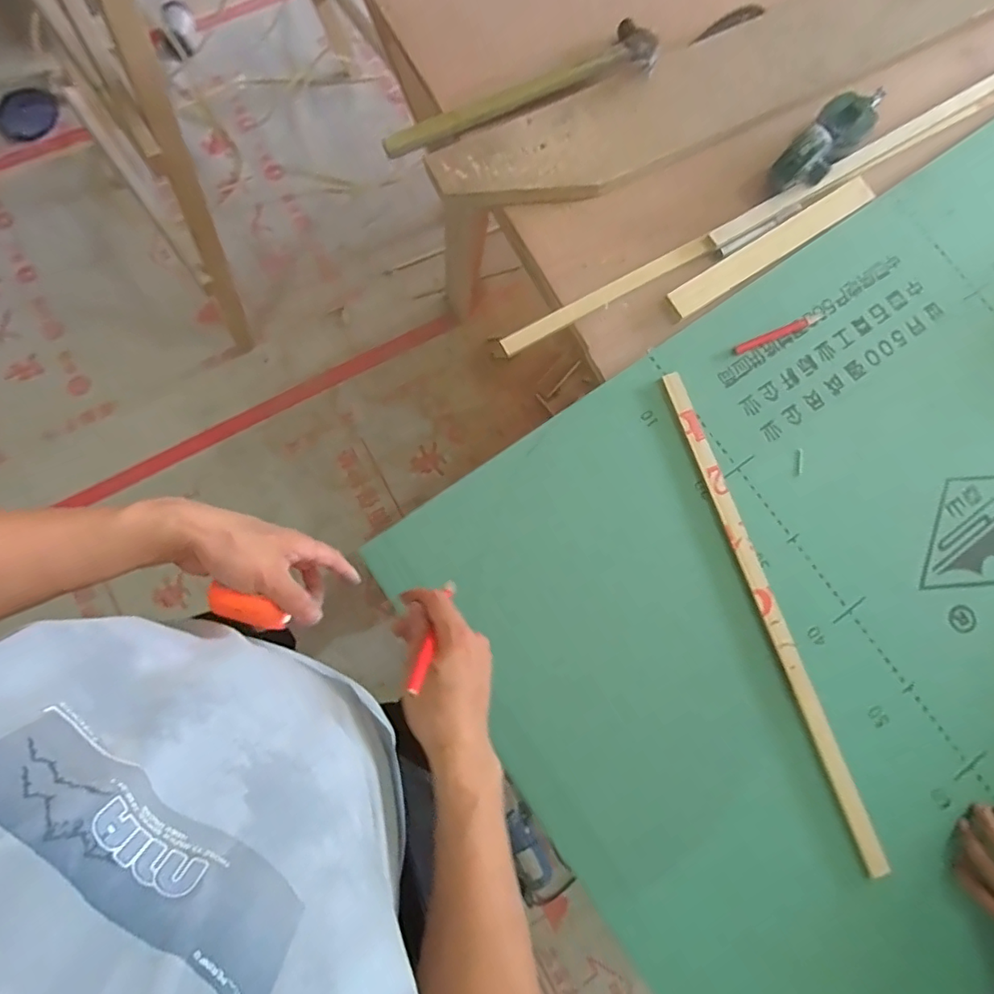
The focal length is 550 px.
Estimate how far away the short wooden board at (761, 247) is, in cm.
69.6
